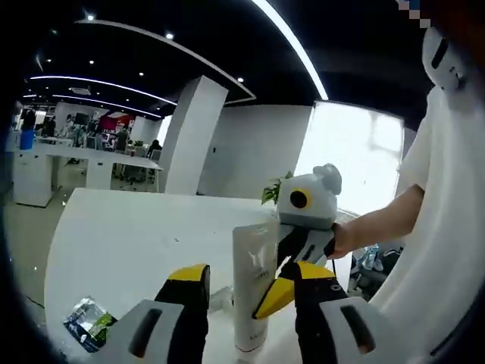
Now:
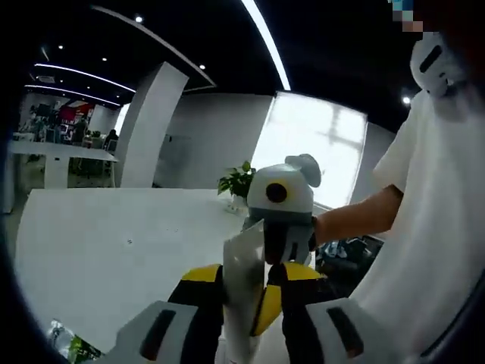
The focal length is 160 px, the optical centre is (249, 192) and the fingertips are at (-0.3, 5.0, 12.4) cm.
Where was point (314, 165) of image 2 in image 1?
[335, 174]
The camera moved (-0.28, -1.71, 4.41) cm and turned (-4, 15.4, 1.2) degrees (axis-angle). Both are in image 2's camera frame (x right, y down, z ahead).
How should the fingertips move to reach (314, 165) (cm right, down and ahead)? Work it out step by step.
Same point in image 1: (335, 174)
Lens distortion: too large to triangulate
Depth by eye ≈ 18.0 cm
Right of the camera ≈ 7.7 cm
Down from the camera ≈ -3.2 cm
Offset = (right, down, depth) − fingertips = (7.7, -3.2, 18.0) − (-0.3, 5.0, 12.4) = (8.0, -8.2, 5.6) cm
Between the fingers? no
